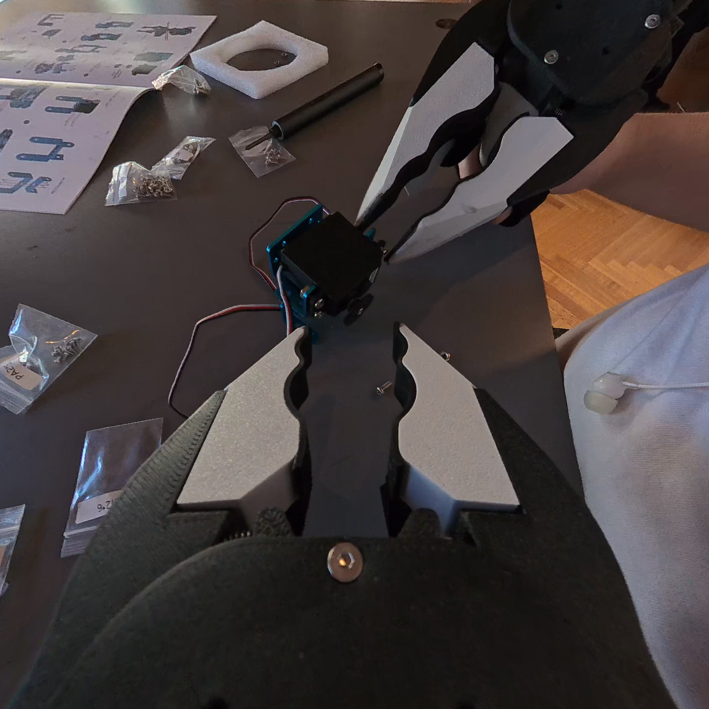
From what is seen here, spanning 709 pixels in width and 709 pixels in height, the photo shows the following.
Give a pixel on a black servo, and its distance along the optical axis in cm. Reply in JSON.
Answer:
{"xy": [330, 264], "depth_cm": 15.0}

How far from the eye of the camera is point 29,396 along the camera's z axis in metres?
0.18

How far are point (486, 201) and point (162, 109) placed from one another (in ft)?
1.23

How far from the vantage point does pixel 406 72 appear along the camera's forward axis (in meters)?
0.35

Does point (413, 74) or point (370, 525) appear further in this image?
point (413, 74)

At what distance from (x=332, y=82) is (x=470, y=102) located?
0.29 meters

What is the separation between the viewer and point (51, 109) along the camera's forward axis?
11.90 inches

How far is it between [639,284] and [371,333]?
1.95 meters

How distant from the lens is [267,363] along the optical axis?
4.15 inches

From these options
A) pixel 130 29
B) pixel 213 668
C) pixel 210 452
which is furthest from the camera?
pixel 130 29

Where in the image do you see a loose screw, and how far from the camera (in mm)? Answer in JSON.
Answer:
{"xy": [383, 389], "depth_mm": 179}

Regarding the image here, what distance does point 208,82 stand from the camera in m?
0.35

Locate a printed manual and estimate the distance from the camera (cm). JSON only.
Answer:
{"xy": [57, 115], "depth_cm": 29.9}

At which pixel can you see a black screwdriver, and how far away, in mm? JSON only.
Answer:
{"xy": [330, 101], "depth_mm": 304}

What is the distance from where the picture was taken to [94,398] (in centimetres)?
17.9

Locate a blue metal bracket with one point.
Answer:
(293,303)

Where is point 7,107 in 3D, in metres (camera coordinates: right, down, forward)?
(-0.353, -0.251, 0.303)

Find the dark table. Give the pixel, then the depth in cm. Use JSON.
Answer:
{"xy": [153, 268], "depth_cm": 22.4}

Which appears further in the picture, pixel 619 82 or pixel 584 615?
pixel 619 82

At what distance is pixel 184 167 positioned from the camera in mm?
267

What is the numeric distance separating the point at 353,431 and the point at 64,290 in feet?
0.76

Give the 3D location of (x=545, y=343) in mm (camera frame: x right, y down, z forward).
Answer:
(124, -7, 193)

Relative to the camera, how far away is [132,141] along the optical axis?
0.973ft
